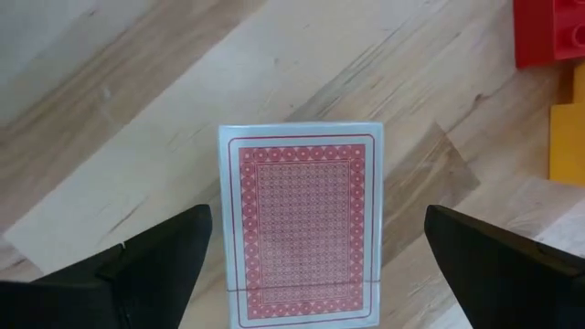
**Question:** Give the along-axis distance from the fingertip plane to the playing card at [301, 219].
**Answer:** 1.1 centimetres

